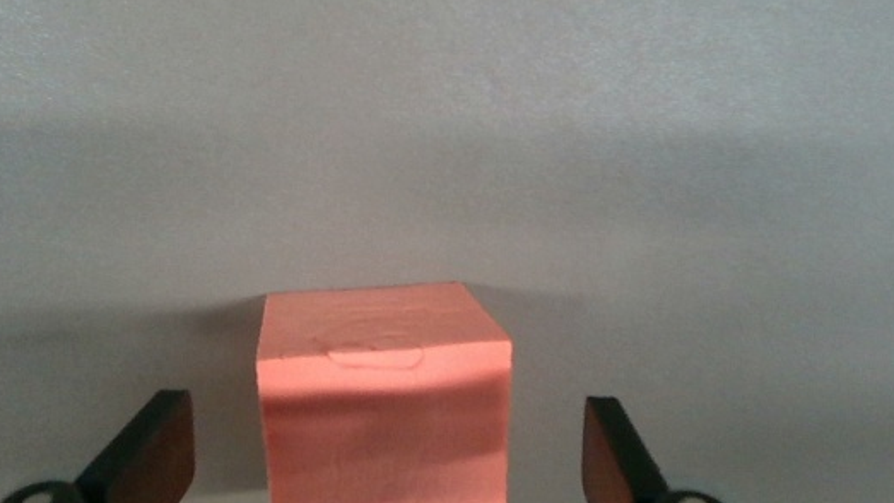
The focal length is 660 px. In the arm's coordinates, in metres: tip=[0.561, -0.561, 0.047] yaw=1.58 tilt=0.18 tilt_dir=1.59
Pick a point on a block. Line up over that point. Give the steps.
Block: pixel (382, 380)
Going straight down, the gripper lands at: (389, 434)
Offset right in the image: about -0.003 m
Offset up in the image: about 0.018 m
Image right, in the arm's axes = (cos(yaw), sin(yaw)) = (cos(1.58), sin(1.58)) = (-0.009, 1.000)
Image up, in the arm's axes = (-sin(yaw), cos(yaw)) = (-1.000, -0.009)
Move = offset right * image right + offset up * image up = -0.003 * (-0.009, 1.000) + 0.018 * (-1.000, -0.009) = (-0.018, -0.003) m
Goal = tip + move = (0.561, -0.561) + (-0.018, -0.003) = (0.543, -0.564) m
Length of the move = sqrt((-0.018)^2 + (-0.003)^2) = 0.018 m
Lined up already (within 0.02 m)? 0.018 < 0.02, so yes
